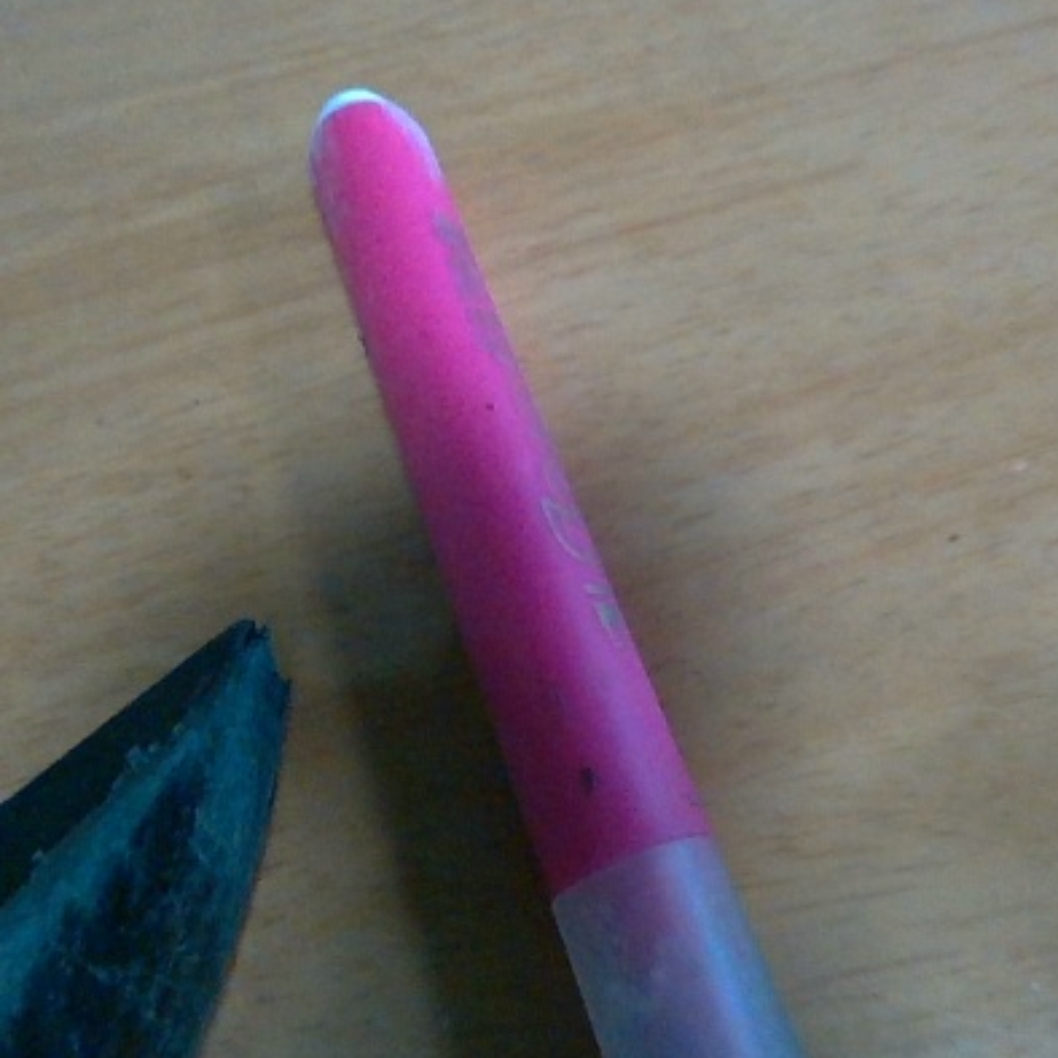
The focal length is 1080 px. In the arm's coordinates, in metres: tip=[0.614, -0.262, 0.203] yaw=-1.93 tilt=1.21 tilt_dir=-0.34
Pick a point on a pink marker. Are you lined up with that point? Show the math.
Pink marker: at (522, 573)
Where the gripper would land if it went straight down: (704, 688)
Offset right in the image ~ -0.017 m
Offset up in the image ~ 0.003 m
Image right, in the arm's axes = (cos(yaw), sin(yaw)) = (cos(-1.93), sin(-1.93)) = (-0.352, -0.936)
Image up, in the arm's axes = (-sin(yaw), cos(yaw)) = (0.936, -0.352)
Move = offset right * image right + offset up * image up = -0.017 * (-0.352, -0.936) + 0.003 * (0.936, -0.352) = (0.009, 0.015) m
New position = tip + move = (0.614, -0.262) + (0.009, 0.015) = (0.623, -0.247) m
Distance to move = sqrt(0.009**2 + 0.015**2) = 0.017 m
Lined up (within 0.02 m)? 0.017 < 0.02, so yes
